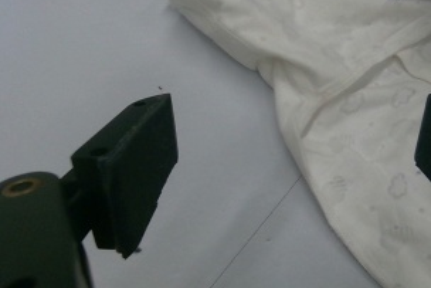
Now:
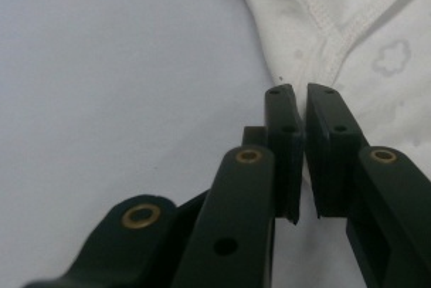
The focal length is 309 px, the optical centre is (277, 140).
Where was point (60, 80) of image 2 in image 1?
hidden
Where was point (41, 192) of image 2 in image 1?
hidden
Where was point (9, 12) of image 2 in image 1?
[106, 95]
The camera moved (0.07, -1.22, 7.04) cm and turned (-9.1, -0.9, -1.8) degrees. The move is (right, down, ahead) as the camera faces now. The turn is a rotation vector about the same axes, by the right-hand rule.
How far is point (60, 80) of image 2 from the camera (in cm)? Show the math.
In image 1: hidden, so can't triangulate
Depth by eye ~ 11.6 cm
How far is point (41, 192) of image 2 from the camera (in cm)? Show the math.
In image 1: hidden, so can't triangulate
Depth by eye ~ 10.5 cm
